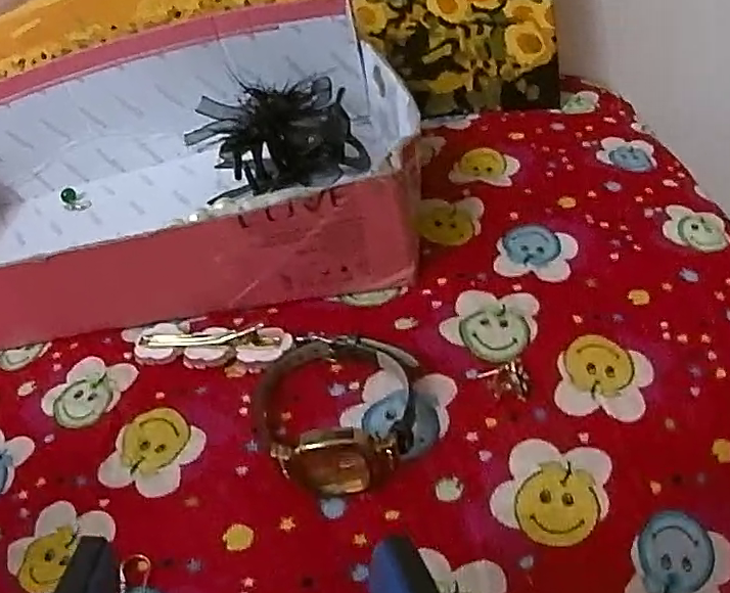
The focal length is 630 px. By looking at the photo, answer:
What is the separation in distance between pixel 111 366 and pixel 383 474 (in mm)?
126

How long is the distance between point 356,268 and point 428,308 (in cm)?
3.2

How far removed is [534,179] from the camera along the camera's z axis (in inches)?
12.18

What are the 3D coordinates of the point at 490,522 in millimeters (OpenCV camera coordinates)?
(38, 64, 172)

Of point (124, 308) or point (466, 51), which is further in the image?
point (466, 51)

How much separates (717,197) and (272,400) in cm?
43.5

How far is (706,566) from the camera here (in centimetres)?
15.0

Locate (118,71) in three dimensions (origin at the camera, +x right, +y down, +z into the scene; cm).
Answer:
(-13.9, -13.9, 33.6)

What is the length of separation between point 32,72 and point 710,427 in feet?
1.263

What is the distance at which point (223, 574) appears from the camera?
16.7 centimetres

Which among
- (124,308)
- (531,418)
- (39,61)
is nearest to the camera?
(531,418)

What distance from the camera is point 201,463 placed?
0.199 meters

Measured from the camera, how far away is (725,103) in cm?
42.2

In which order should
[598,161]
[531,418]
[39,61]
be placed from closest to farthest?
1. [531,418]
2. [598,161]
3. [39,61]

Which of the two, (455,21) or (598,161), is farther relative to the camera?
(455,21)

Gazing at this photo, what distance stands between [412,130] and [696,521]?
0.185 meters

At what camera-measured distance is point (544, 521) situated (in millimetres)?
170

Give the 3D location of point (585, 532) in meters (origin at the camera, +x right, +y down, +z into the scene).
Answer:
(0.066, 0.065, 0.165)

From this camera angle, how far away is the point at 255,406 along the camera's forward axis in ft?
0.698

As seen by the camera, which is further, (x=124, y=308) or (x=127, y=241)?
(x=124, y=308)

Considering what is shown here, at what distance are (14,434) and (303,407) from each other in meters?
0.119

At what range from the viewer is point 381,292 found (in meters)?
0.256

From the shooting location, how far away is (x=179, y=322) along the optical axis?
10.08 inches
